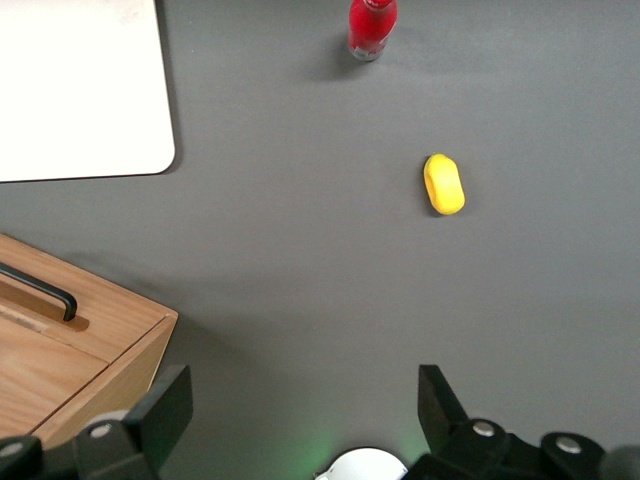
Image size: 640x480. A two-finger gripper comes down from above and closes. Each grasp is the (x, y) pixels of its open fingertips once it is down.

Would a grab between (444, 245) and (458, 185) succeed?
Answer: No

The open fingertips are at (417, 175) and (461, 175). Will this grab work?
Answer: Yes

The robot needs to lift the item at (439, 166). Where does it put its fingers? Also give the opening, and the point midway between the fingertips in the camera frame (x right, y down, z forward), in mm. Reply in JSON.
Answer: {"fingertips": [[419, 190], [461, 179]], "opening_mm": 60, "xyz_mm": [162, -78, 538]}

